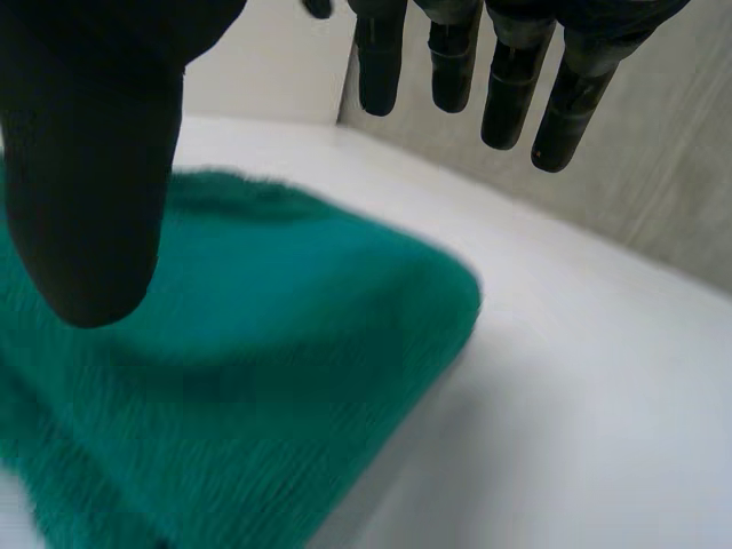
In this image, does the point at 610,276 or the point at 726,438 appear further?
the point at 610,276

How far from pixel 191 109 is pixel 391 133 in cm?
34.0

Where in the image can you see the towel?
(253, 379)

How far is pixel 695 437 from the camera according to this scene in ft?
0.825

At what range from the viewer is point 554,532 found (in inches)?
6.90

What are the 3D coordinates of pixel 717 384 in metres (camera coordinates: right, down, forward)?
(0.250, 0.080, 0.314)

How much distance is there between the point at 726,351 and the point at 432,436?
1.034ft

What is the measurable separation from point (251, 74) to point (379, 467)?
27.05 inches

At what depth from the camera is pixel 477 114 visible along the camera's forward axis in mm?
688

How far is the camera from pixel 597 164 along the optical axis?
1.896ft

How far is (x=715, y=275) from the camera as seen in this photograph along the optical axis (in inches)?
19.98

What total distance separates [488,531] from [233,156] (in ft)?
1.624

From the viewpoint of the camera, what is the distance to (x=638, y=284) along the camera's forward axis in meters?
0.467

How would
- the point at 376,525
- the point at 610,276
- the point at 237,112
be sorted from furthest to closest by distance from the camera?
1. the point at 237,112
2. the point at 610,276
3. the point at 376,525

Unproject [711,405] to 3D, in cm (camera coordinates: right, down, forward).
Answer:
(22.5, 8.7, 28.7)

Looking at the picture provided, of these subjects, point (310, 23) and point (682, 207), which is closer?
point (682, 207)

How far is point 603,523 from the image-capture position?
18.5cm

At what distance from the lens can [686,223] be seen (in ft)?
1.702
